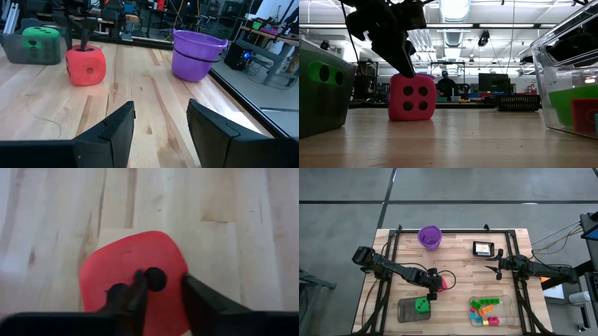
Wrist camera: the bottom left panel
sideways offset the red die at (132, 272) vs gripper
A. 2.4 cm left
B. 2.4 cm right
A. 2.4 cm left

